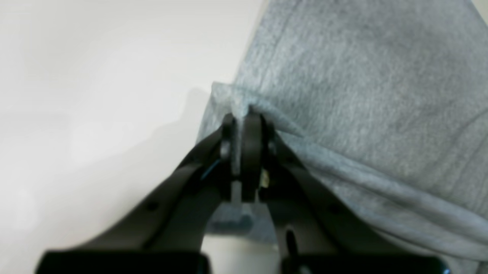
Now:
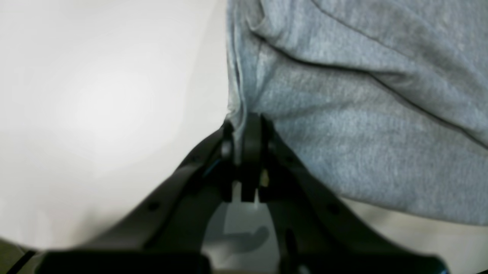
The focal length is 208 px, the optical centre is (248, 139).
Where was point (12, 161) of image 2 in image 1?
out of view
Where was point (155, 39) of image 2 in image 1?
out of view
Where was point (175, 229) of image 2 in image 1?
on the gripper
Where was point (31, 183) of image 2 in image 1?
out of view
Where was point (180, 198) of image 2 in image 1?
on the gripper
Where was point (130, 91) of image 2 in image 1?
out of view
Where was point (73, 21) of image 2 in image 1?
out of view
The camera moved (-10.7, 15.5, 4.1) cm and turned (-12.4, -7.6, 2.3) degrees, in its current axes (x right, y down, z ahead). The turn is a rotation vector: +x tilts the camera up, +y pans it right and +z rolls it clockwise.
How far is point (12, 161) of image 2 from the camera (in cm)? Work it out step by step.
Same point in image 1: out of view, so can't triangulate
Estimated depth ≈ 12.2 cm
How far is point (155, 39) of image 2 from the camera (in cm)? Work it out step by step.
Same point in image 1: out of view, so can't triangulate
Estimated depth ≈ 12.5 cm
